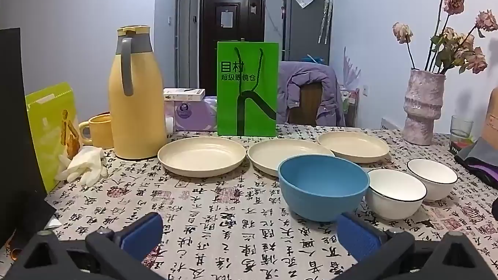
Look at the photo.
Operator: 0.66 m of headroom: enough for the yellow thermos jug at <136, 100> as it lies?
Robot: Yep.
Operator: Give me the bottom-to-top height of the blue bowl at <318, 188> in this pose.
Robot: It stands 0.074 m high.
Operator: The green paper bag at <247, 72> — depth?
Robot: The depth is 0.761 m.
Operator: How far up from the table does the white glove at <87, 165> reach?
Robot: I'd say 0.038 m.
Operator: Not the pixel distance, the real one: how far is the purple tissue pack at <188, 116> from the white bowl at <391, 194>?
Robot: About 0.616 m.
